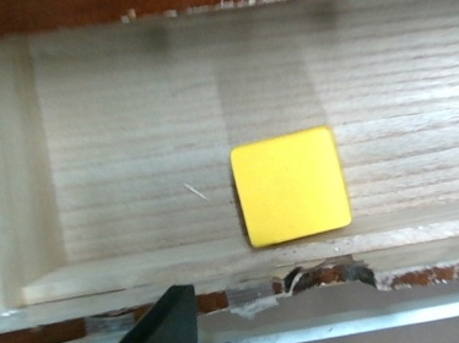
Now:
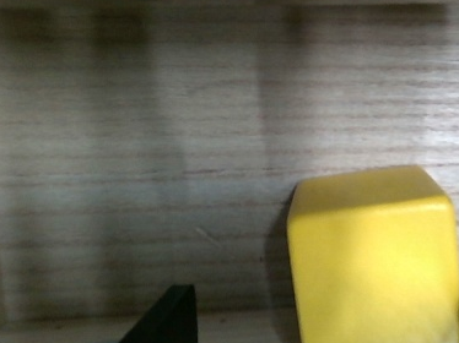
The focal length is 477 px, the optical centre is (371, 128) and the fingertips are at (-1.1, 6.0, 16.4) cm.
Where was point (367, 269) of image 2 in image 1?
[281, 177]
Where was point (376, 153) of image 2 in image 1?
[299, 120]
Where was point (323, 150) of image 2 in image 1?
[263, 122]
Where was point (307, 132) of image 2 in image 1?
[251, 112]
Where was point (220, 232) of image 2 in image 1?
[201, 186]
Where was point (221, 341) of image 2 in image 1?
[205, 250]
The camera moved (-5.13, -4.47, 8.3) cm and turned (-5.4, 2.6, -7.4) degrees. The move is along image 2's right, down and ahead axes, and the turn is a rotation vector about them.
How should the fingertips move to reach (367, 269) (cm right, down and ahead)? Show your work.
In image 1: (281, 177)
Lens distortion: small
Corrected for the turn = (281, 177) rotated by (5.4, -2.6, 7.4) degrees = (256, 119)
Disparity in y = 119 - 269 = -150 px
Pixels from centre = 119 - 128 = -9 px
Depth = (focal length * move down - pixels from centre * move ahead) / disparity = (477 * (-4.47) - (-9) * 8.3) / (-150) = (-2132.19 - (-74.7)) / (-150) = -2057.49 / (-150) = 13.7 cm
Right of the camera = (x - centre x) * depth / focal length = (367 - 371) * 13.7 / 477 = -0.1 cm
Down from the camera = (y - centre y) * depth / focal length = (269 - 128) * 13.7 / 477 = 4.0 cm
Offset = (right, down, depth) - fingertips = (-0.1, 4.0, 13.7) - (-1.1, 6.0, 16.4) = (1.0, -2.0, -2.7) cm
If I closed now, would that point be between the fingertips? no
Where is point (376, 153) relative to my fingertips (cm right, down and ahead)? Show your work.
In image 1: (299, 120)
Lens distortion: small
Corrected for the turn = (299, 120) rotated by (5.4, -2.6, 7.4) degrees = (281, 64)
Disparity in x = 281 - 376 = -95 px
Pixels from centre = 281 - 371 = -90 px
Depth = (focal length * move right - pixels from centre * move ahead) / disparity = (477 * (-5.13) - (-90) * 8.3) / (-95) = (-2447.01 - (-747)) / (-95) = -1700.01 / (-95) = 17.9 cm
Right of the camera = (x - centre x) * depth / focal length = (376 - 371) * 17.9 / 477 = 0.2 cm
Down from the camera = (y - centre y) * depth / focal length = (153 - 128) * 17.9 / 477 = 0.9 cm
Offset = (right, down, depth) - fingertips = (0.2, 0.9, 17.9) - (-1.1, 6.0, 16.4) = (1.3, -5.1, 1.5) cm
If I closed now, would that point be between the fingertips? no
